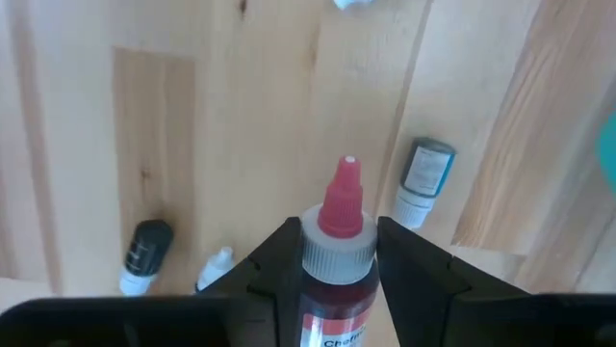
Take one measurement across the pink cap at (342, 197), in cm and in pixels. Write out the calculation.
Real size ≈ 1.1 cm
Edges: (325, 197), (362, 197)
Apparent size = 362 - 325 = 37 px
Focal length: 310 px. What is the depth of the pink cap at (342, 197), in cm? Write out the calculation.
Distance = focal length × real size / apparent size = 310 × 1.1 / 37 = 9.2 cm
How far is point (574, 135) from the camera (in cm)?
14.7
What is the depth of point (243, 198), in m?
0.161
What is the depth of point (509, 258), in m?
0.171
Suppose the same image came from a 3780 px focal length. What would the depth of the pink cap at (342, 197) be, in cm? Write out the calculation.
Distance = focal length × real size / apparent size = 3780 × 1.1 / 37 = 112.4 cm
